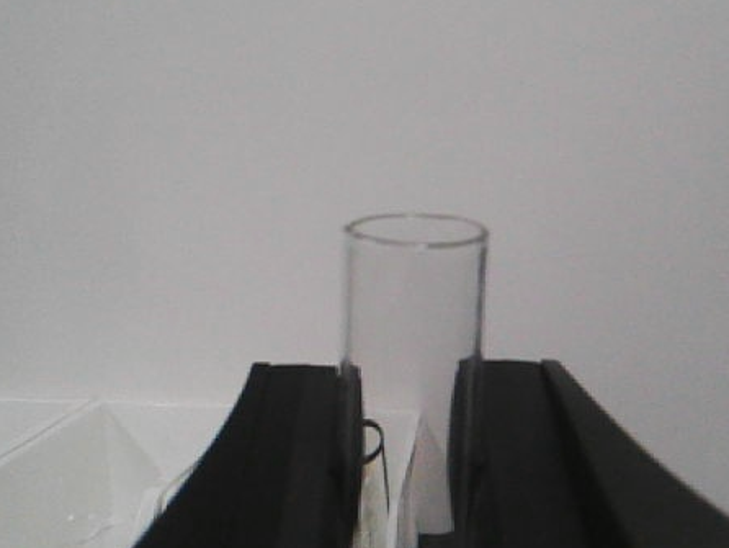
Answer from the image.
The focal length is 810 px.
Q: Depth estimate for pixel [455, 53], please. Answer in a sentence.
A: The camera sees pixel [455, 53] at a depth of 663mm.
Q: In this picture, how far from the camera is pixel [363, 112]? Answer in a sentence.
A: Along the camera's viewing axis, pixel [363, 112] is 687mm out.
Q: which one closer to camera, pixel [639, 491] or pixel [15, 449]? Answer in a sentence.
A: Between pixel [639, 491] and pixel [15, 449], the one that comes first in depth is pixel [639, 491].
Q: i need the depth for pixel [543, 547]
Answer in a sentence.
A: The picture puts pixel [543, 547] at a depth of 81mm.
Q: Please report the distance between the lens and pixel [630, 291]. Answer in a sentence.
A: In camera coordinates, pixel [630, 291] has a depth of 667mm.
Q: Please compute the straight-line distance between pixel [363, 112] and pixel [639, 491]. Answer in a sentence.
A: The Euclidean distance from pixel [363, 112] to pixel [639, 491] measures 628mm.
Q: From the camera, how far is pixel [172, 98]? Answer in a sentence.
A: Looking through the camera, pixel [172, 98] is about 722mm away.
